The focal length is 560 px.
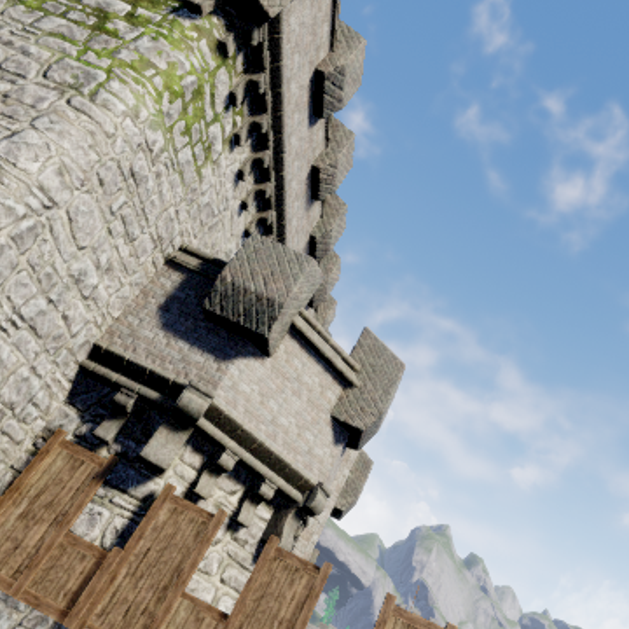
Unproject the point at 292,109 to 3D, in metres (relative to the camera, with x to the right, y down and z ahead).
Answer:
(-0.43, -4.67, 12.63)

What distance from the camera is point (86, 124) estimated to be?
8.28 m

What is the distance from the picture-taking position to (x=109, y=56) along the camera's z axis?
8.88m

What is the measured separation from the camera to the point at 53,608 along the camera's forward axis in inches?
345

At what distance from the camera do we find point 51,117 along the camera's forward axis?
813 cm

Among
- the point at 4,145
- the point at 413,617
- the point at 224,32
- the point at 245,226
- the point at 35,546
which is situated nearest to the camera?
the point at 4,145

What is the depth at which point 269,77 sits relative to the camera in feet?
37.0

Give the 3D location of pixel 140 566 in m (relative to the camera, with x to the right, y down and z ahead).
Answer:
(-2.52, 3.76, 9.04)

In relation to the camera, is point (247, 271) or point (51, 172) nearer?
point (51, 172)

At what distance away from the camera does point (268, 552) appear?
9.08 meters

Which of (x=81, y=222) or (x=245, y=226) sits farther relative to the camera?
(x=245, y=226)

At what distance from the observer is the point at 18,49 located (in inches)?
348

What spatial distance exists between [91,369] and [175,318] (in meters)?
1.59

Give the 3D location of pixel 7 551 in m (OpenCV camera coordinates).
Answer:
(-4.43, 3.46, 9.18)

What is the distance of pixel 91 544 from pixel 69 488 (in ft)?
3.27

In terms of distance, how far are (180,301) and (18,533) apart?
4.36 metres

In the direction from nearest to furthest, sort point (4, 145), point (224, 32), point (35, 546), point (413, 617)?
point (4, 145) → point (413, 617) → point (35, 546) → point (224, 32)

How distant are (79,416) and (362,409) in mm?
5191

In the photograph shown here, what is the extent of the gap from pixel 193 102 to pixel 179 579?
7633 millimetres

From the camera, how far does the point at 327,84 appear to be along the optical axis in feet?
42.7

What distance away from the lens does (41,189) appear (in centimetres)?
788

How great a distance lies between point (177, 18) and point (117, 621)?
9.35 m

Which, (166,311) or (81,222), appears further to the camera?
(166,311)
